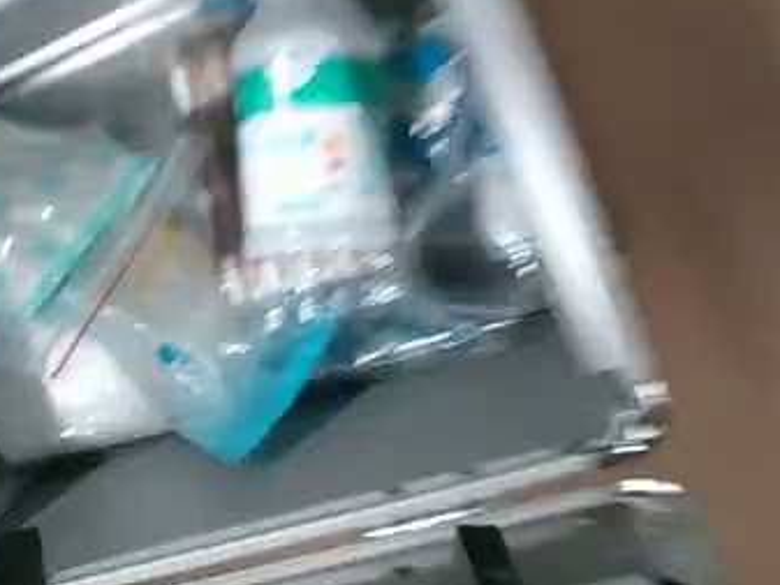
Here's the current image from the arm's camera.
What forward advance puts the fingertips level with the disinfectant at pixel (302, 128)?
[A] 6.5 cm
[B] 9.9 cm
[B]
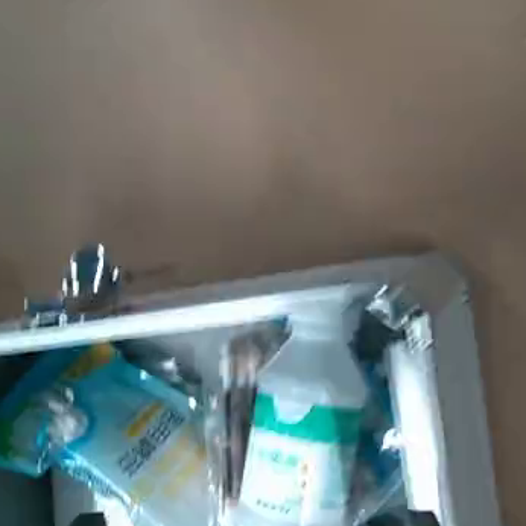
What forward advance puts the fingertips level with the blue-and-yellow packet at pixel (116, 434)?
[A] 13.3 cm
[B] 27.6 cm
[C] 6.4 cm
[A]
